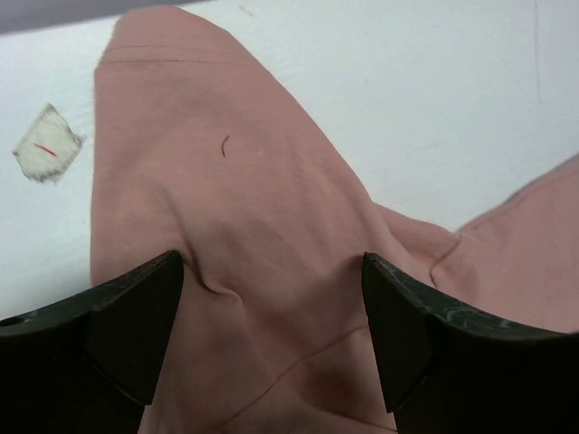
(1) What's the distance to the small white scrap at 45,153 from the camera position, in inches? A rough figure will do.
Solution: ~6 inches.
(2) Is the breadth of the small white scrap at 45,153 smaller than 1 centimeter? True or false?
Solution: False.
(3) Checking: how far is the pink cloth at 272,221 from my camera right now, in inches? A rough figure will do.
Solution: ~6 inches.
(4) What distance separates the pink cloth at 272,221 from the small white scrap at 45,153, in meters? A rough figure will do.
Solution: ~0.10 meters.
